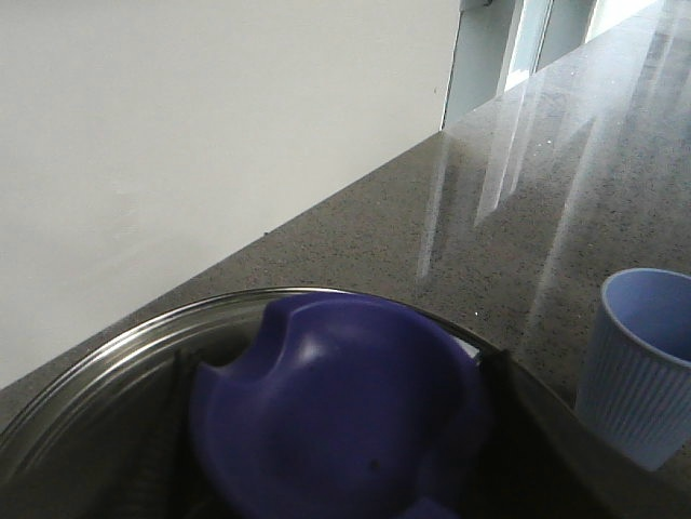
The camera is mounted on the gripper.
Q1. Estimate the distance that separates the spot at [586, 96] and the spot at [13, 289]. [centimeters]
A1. The real-world distance between the spot at [586, 96] and the spot at [13, 289] is approximately 89 centimeters.

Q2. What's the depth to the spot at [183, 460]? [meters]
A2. The distance from the camera to the spot at [183, 460] is 0.10 meters.

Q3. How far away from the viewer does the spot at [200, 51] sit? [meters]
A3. The spot at [200, 51] lies at roughly 0.38 meters from the camera.

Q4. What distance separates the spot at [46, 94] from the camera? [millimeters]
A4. Along the camera's viewing axis, the spot at [46, 94] is 304 millimeters out.

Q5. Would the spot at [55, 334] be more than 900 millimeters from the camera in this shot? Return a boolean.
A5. false

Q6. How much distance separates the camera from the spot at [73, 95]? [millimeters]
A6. From the lens, the spot at [73, 95] is about 316 millimeters away.

